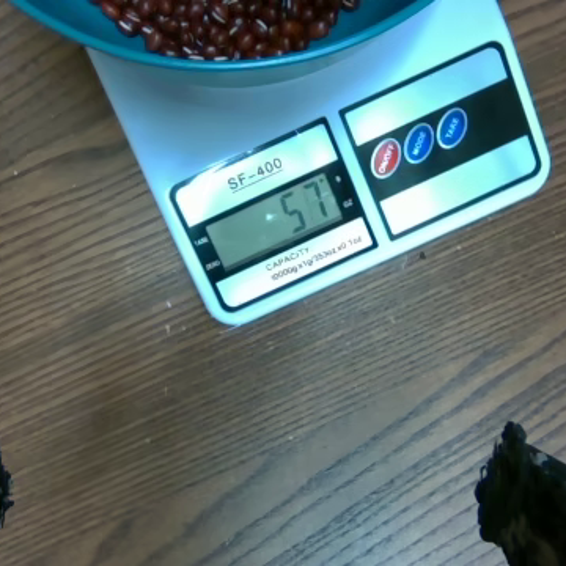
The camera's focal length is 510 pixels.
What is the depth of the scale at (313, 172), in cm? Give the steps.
Real size ≈ 15.2 cm
Opposite edges: (153, 193), (509, 34)
Apparent size = √((509 - 153)² + (193 - 34)²) = 390 px
Depth = focal length · real size / apparent size = 510 · 15.2 / 390 = 19.9 cm
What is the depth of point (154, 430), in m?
0.228
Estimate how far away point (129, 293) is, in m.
0.224
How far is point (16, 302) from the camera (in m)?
0.224
